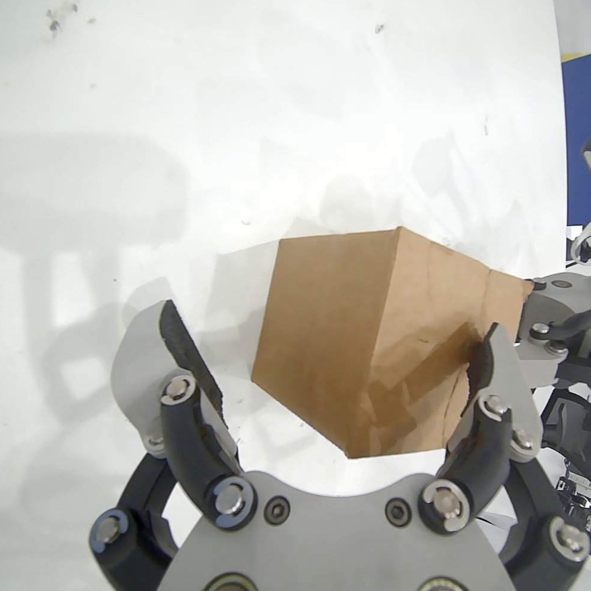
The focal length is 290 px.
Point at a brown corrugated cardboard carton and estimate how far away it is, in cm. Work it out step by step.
Position in the image: (373, 323)
Endpoints: (331, 440), (420, 236)
Size in pixels = √((420 − 331)² + (440 − 236)²) = 223 px
Actual size ≈ 7.8 cm
Depth = focal length × actual size / size in pixels = 290 × 7.8 / 223 = 10.1 cm
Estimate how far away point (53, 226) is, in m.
0.10
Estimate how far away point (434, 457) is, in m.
0.31
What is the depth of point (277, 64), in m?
0.14
